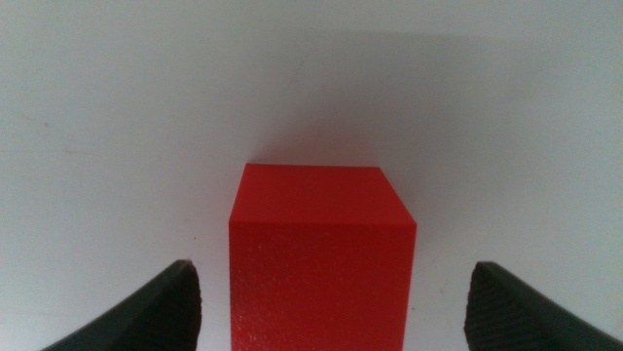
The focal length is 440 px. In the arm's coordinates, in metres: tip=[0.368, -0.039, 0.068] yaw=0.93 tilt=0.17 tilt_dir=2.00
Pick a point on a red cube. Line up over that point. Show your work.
Red cube: pixel (321, 263)
Where the gripper would land: (332, 296)
Gap right in the picture ≈ -0.003 m
Gap up in the picture ≈ 0.011 m
Picture right, in the arm's axes = (cos(yaw), sin(yaw)) = (cos(0.93), sin(0.93)) = (0.598, 0.802)
Picture up, in the arm's axes = (-sin(yaw), cos(yaw)) = (-0.802, 0.598)
Move = gap right × picture right + gap up × picture up = -0.003 × (0.598, 0.802) + 0.011 × (-0.802, 0.598) = (-0.011, 0.004) m
Target = tip + move = (0.368, -0.039) + (-0.011, 0.004) = (0.357, -0.035) m
Length of the move = √((-0.011)² + 0.004²) = 0.012 m
Lined up before the move (within 0.02 m)? 0.012 < 0.02, so yes
